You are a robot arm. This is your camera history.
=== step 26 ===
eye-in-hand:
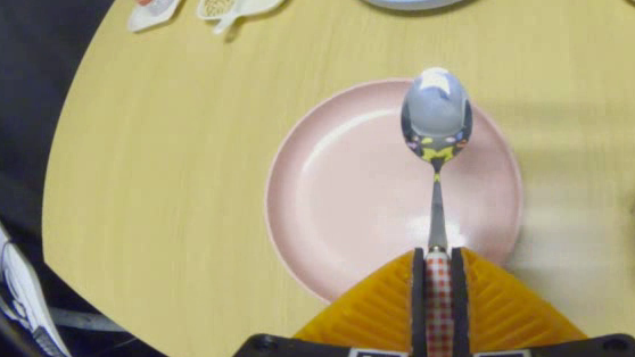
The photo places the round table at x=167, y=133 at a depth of 0.430 m.
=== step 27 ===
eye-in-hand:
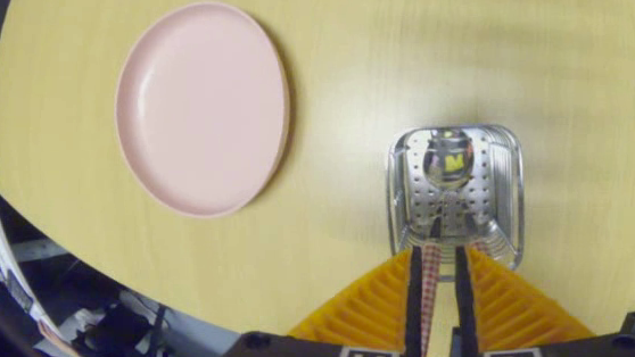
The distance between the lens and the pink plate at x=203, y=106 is 0.344 m.
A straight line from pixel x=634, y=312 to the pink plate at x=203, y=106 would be 0.492 m long.
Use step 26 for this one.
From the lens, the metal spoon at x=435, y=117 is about 0.177 m away.
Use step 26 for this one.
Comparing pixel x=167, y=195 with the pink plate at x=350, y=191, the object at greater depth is pixel x=167, y=195.
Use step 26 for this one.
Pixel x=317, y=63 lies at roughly 0.362 m from the camera.
